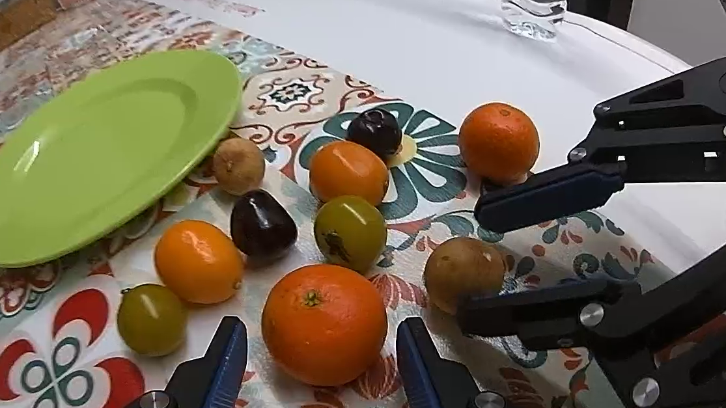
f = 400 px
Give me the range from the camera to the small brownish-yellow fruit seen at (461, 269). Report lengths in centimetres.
12.7 cm
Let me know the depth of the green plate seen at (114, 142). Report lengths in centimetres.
24.3 cm
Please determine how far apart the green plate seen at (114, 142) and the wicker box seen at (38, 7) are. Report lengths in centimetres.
83.5 cm
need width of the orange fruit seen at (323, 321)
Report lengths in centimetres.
3.8 cm
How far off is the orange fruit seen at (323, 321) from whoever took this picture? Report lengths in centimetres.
11.4 cm
